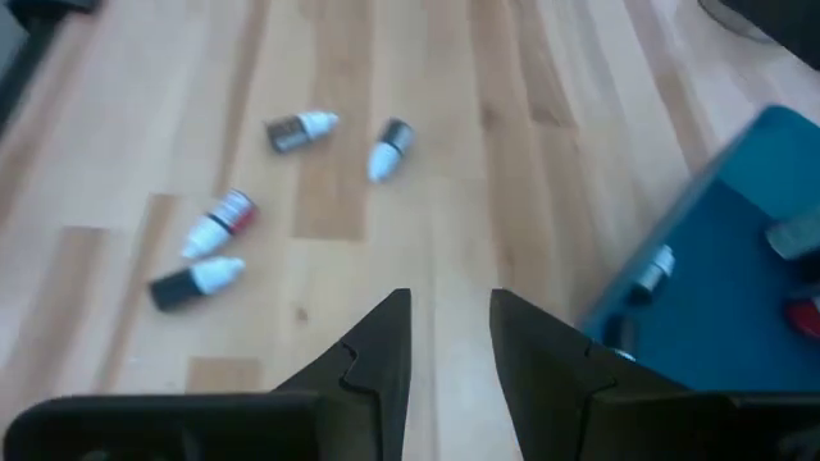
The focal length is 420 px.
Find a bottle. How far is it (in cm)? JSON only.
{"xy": [223, 223], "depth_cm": 24.0}
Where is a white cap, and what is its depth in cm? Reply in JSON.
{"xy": [386, 158], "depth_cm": 28.3}
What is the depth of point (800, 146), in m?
0.29
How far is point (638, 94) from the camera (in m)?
0.37
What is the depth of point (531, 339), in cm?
7.7
